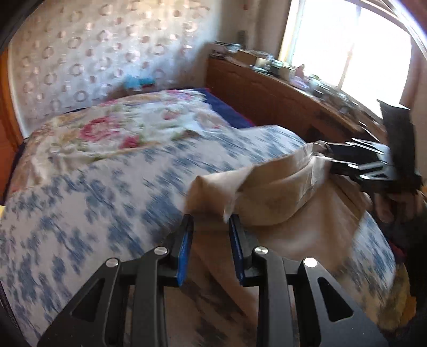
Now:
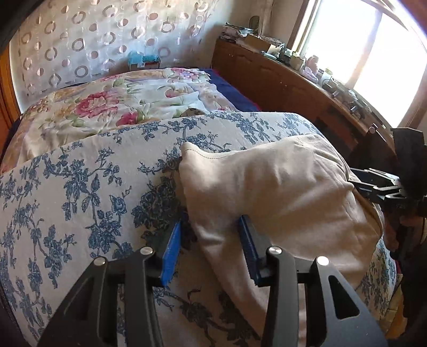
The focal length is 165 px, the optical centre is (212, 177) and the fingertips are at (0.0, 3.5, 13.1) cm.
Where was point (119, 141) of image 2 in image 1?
[128, 164]
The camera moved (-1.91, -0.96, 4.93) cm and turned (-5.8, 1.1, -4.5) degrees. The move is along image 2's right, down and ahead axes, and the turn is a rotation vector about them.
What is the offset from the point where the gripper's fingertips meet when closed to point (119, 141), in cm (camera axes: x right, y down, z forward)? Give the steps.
Same point in image 1: (128, 164)
Lens distortion: too large to triangulate
Depth ≈ 16.2 cm
Right of the camera ≈ -10.6 cm
Down from the camera ≈ -4.2 cm
Offset = (right, down, depth) − fingertips = (-10.6, -4.2, 16.2) − (0.0, 3.5, 13.1) = (-10.6, -7.7, 3.1) cm
Between the fingers? no
